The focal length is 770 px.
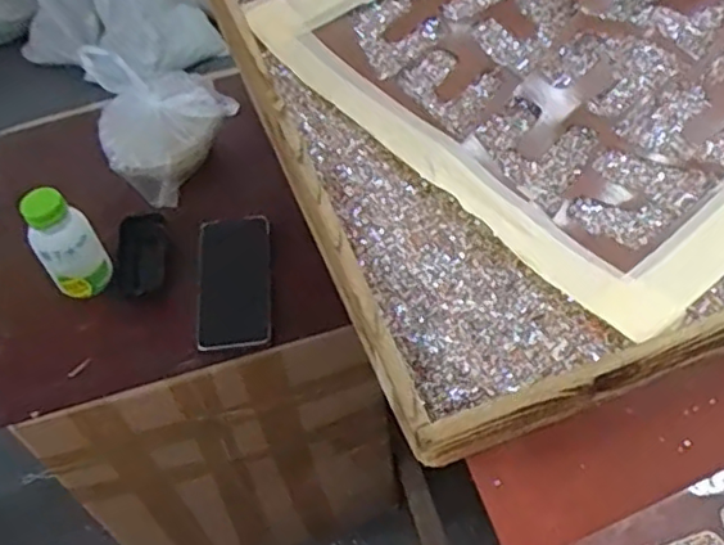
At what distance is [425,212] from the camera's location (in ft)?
2.044

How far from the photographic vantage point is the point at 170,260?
2.692 ft

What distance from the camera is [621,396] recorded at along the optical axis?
0.534 metres

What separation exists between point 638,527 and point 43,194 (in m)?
0.579

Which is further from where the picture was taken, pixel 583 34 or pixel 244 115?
pixel 244 115

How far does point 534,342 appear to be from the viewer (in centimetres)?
54.5

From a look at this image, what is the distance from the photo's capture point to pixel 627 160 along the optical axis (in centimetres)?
64.6

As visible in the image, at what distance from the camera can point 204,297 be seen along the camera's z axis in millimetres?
776

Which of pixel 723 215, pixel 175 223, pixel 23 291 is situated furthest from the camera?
pixel 175 223

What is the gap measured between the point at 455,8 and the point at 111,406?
524mm

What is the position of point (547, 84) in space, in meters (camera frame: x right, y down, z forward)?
(0.169, -0.171, 0.703)

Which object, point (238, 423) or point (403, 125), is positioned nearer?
point (403, 125)

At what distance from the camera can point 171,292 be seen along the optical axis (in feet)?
2.606

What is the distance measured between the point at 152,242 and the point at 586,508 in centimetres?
54.4

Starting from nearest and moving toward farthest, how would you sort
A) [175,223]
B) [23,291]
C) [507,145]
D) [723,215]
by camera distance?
[723,215] < [507,145] < [23,291] < [175,223]

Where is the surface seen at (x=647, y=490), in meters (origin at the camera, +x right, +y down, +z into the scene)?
(0.185, 0.141, 0.500)

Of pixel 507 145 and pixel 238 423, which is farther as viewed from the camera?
pixel 238 423

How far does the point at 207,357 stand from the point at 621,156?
16.93 inches

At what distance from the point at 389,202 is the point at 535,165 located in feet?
0.441

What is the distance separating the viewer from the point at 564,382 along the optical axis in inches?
19.57

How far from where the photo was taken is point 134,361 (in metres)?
0.766

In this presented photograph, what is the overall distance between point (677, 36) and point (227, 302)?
50.0 cm

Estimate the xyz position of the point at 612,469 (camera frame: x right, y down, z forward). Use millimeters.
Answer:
(165, 130, 509)
